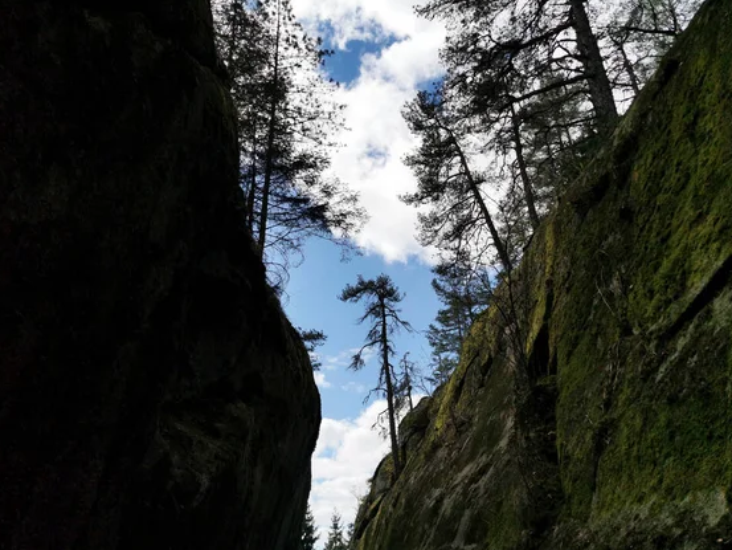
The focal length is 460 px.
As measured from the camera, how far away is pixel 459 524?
7464 millimetres

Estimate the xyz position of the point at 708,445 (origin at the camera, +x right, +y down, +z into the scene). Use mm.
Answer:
(2188, 1090, 2912)

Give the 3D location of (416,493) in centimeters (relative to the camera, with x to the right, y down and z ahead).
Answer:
(120, 522, 1095)

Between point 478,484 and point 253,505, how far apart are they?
371 centimetres

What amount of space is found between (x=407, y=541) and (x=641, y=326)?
25.7 feet

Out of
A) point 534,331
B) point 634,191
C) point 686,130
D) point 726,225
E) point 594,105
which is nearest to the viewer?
point 726,225

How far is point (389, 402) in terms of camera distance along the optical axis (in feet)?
68.5

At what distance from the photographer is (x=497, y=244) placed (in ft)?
49.0

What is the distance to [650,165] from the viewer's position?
5.01 meters

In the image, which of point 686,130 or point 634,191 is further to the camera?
point 634,191

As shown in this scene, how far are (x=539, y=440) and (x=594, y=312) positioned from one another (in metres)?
1.74

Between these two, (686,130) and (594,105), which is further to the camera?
(594,105)

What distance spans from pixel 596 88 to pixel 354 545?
58.9ft

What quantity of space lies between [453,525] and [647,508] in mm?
5136

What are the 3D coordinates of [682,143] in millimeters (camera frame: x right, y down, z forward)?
(3058, -1265, 4458)

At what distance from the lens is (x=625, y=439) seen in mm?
3963

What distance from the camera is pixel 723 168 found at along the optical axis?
3.70 meters

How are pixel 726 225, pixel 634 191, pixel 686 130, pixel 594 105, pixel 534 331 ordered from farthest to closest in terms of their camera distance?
pixel 594 105 > pixel 534 331 > pixel 634 191 > pixel 686 130 > pixel 726 225

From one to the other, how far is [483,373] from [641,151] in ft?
21.3

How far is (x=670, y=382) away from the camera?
3.59 metres

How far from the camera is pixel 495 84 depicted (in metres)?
11.0

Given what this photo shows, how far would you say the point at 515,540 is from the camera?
532 centimetres

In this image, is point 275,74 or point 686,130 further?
point 275,74
